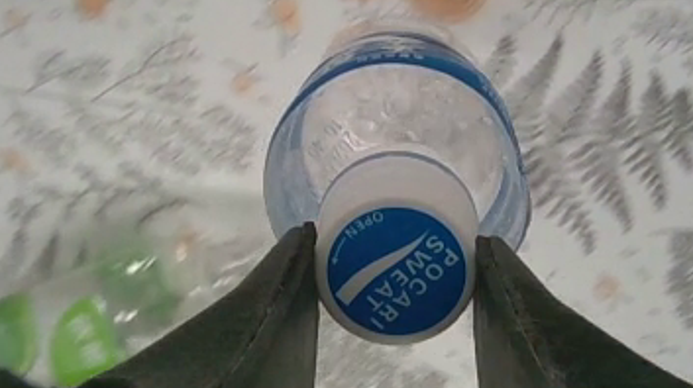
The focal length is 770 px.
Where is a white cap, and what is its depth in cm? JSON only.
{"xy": [397, 220], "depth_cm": 13.4}
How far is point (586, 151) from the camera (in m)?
0.346
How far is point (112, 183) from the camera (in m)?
0.406
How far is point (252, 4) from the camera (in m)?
0.370
